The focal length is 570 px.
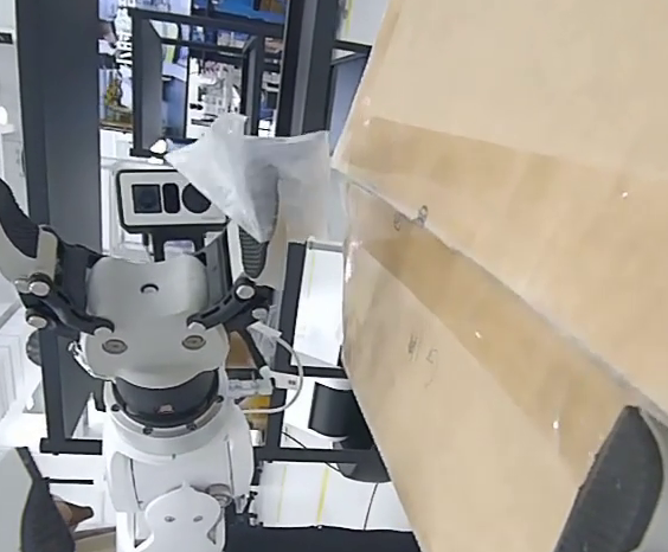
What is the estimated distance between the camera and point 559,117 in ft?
0.470

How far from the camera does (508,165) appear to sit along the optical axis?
6.37 inches

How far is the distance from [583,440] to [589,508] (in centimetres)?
5.0

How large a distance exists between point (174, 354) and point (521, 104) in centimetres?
20.7

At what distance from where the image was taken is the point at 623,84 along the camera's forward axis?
122 mm

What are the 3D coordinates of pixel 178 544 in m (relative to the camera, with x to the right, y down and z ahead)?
(-0.113, 0.193, 0.387)

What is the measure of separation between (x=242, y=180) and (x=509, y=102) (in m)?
0.129

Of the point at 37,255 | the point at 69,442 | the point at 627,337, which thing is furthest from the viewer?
the point at 69,442

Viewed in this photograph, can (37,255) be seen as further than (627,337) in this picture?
Yes

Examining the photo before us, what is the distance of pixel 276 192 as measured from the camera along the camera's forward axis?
0.269 meters

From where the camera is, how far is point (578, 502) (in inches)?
3.36

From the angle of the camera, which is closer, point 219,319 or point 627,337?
point 627,337

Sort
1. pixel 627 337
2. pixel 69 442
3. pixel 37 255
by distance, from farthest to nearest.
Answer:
1. pixel 69 442
2. pixel 37 255
3. pixel 627 337

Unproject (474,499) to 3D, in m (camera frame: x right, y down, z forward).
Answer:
(0.044, 0.071, 0.172)

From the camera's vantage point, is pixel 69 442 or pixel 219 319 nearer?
pixel 219 319

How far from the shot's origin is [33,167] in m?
0.702

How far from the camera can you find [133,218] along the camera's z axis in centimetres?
34.9

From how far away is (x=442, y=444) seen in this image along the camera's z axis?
201mm

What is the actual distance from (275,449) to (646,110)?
0.784 meters

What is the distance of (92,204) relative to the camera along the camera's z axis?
35.35 inches

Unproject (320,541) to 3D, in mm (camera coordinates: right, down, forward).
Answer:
(-26, 456, 919)

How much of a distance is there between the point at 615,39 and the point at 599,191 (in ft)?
0.113
